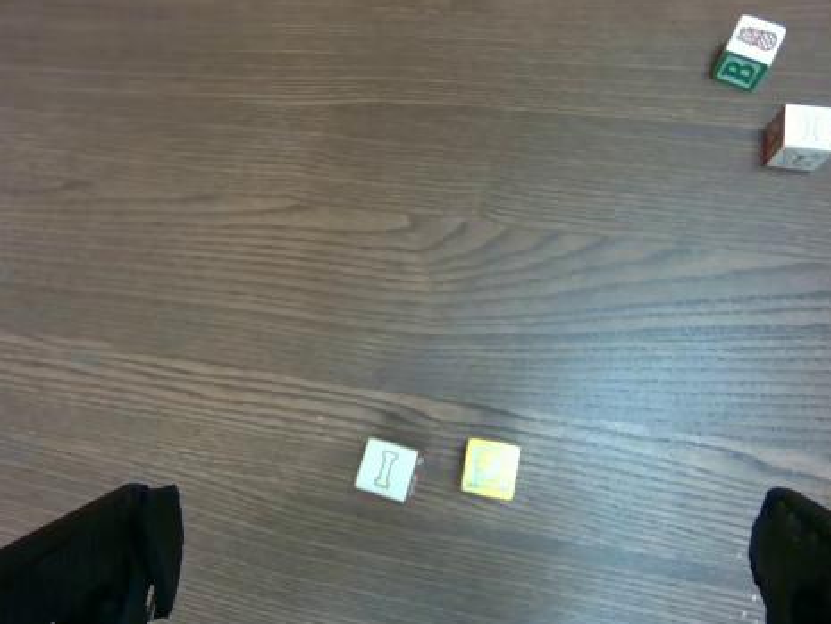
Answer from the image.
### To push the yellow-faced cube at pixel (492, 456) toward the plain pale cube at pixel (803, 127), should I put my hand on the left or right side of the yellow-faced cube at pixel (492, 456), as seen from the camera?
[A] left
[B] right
[A]

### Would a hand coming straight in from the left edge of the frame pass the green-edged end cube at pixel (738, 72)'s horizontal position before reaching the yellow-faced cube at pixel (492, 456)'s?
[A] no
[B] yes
[A]

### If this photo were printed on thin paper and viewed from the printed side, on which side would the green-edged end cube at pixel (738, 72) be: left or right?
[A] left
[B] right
[B]

